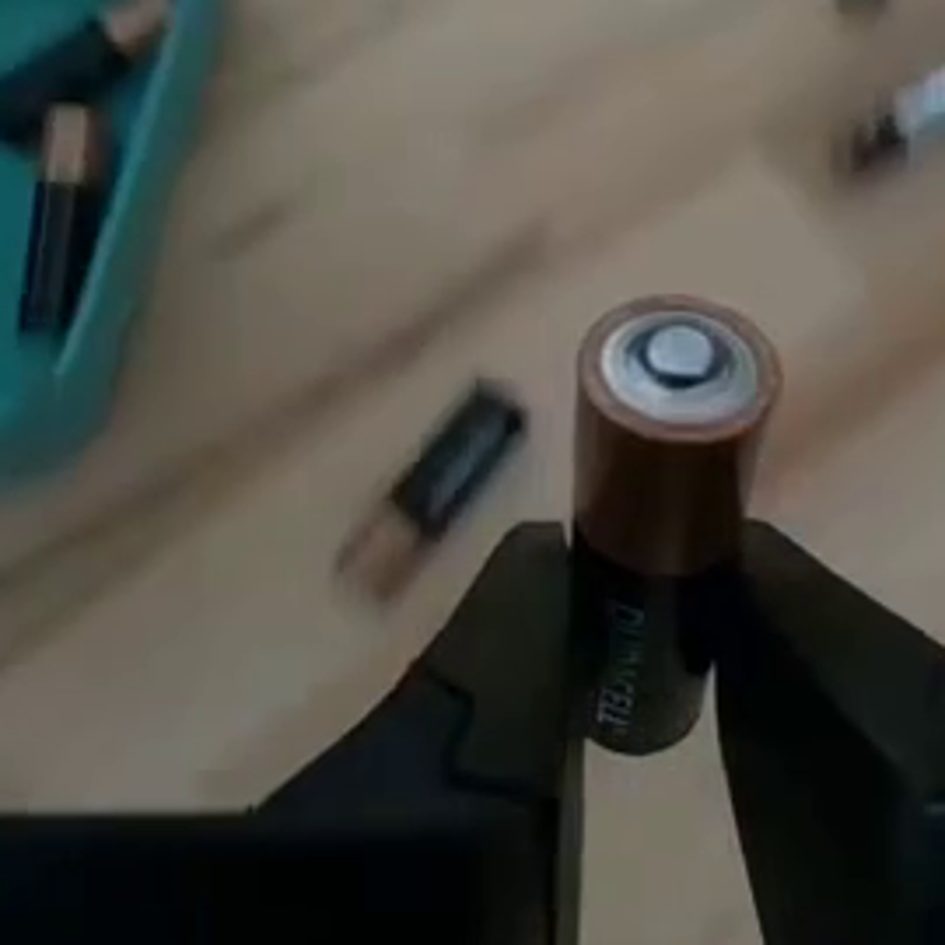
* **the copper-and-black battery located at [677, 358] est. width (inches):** 0.5
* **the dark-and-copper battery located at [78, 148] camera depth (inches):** 9.3
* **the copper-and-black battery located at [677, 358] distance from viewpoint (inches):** 3.2
